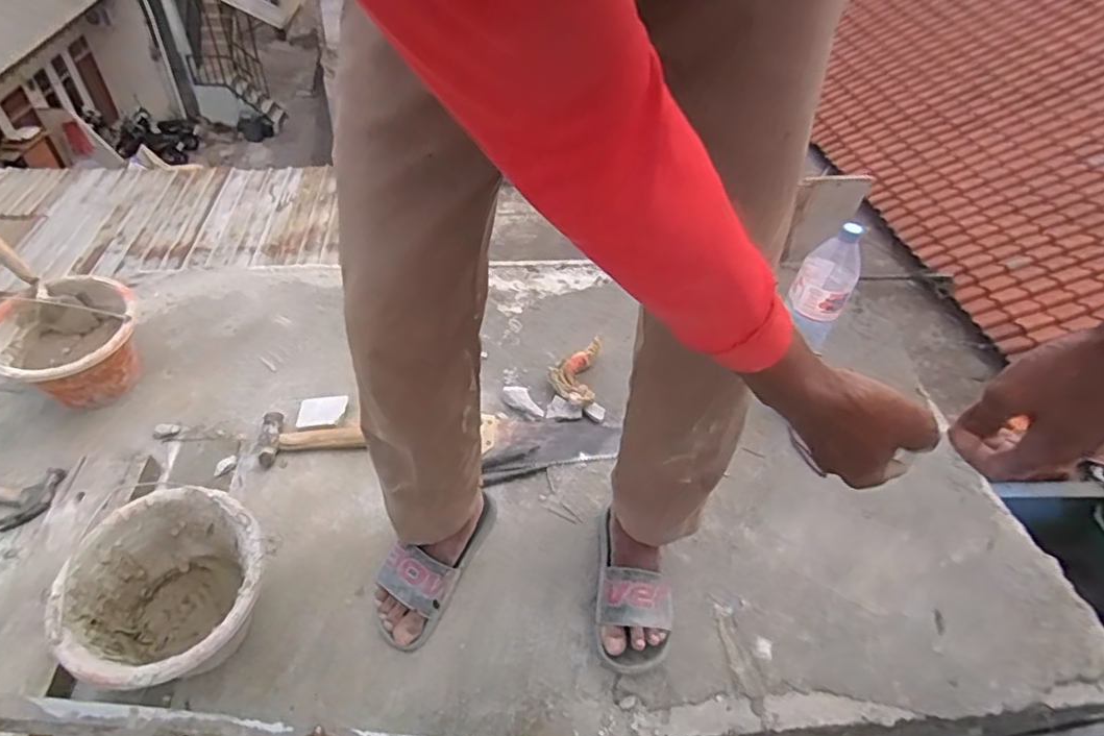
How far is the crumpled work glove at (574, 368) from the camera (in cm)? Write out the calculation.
Edges: (592, 339), (591, 403)
Physical size: about 12.6 cm
Size in pixels = sqrt((592 - 591)^2 + (403 - 339)^2) = 64 px
Focal length: about 600 px
Distance = focal length * physical size / size in pixels = 600 * 12.6 / 64 = 118.1 cm
